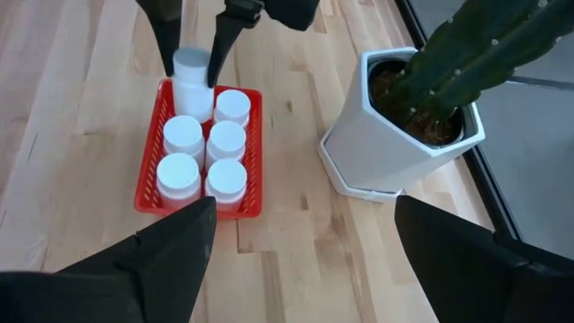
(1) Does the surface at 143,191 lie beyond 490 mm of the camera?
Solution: no
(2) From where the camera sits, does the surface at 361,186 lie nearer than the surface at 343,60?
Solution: yes
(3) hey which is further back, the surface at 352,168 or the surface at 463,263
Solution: the surface at 352,168
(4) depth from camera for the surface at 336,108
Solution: 447 mm
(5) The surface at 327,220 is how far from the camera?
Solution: 358 mm
